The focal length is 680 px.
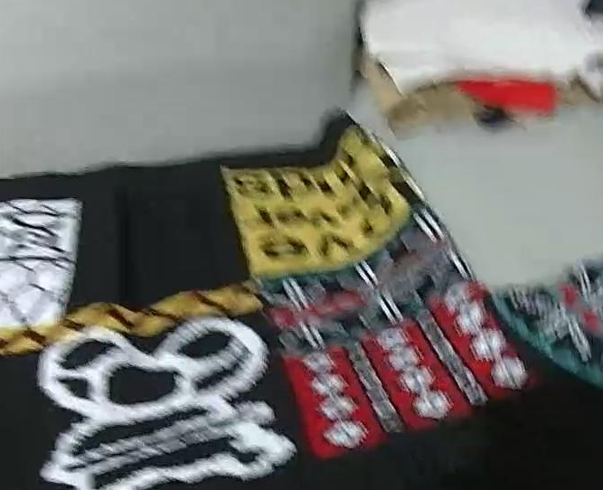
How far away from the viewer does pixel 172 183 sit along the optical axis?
562mm

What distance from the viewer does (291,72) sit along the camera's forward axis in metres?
0.646

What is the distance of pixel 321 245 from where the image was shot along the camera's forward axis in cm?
52.7

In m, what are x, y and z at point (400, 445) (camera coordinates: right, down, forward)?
(0.052, 0.108, 0.357)

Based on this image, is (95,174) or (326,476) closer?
(326,476)

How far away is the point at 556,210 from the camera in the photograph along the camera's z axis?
49.4 cm

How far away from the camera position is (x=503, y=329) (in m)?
0.412

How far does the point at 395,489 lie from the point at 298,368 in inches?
4.26

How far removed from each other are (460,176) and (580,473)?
278 mm

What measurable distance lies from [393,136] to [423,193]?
85 mm

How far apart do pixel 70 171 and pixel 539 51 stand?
16.97 inches

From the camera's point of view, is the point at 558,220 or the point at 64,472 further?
the point at 558,220

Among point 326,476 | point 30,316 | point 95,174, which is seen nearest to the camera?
point 326,476

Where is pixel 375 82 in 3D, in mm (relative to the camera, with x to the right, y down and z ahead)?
(60, -148, 611)

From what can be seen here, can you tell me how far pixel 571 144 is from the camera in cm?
55.7

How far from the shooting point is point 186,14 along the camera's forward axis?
2.004 feet

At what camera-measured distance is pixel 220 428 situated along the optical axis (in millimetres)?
371
